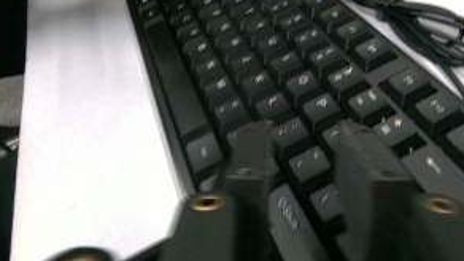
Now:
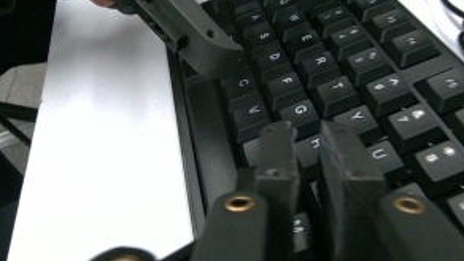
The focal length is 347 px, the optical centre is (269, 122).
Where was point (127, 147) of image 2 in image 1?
[101, 73]
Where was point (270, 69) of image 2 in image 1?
[204, 7]
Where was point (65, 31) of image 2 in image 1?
[40, 5]
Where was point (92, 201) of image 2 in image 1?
[77, 107]
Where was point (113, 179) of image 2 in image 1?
[92, 93]
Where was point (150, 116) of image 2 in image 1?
[117, 53]
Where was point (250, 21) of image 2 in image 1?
out of view
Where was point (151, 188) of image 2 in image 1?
[122, 93]
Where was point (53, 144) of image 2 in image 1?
[39, 80]
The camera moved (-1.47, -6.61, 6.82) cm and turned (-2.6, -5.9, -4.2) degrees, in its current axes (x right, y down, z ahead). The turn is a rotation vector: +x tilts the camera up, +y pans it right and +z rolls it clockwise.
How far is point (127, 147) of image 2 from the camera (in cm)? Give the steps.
In image 1: (101, 73)
Lens distortion: small
Corrected for the turn = (101, 73) rotated by (2.6, 5.9, 4.2) degrees = (146, 49)
Disparity in y = 49 - 147 = -98 px
Pixels from centre = 49 - 122 = -73 px
Depth = (focal length * move down - pixels from centre * move ahead) / disparity = (347 * (-6.61) - (-73) * 6.82) / (-98) = (-2293.67 - (-497.86)) / (-98) = -1795.81 / (-98) = 18.3 cm
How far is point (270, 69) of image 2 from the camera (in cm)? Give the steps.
In image 1: (204, 7)
Lens distortion: small
Corrected for the turn = (204, 7) rotated by (2.6, 5.9, 4.2) degrees = (249, -12)
Disparity in y = -12 - 69 = -81 px
Pixels from centre = -12 - 122 = -134 px
Depth = (focal length * move down - pixels from centre * move ahead) / disparity = (347 * (-6.61) - (-134) * 6.82) / (-81) = (-2293.67 - (-913.88)) / (-81) = -1379.79 / (-81) = 17.0 cm
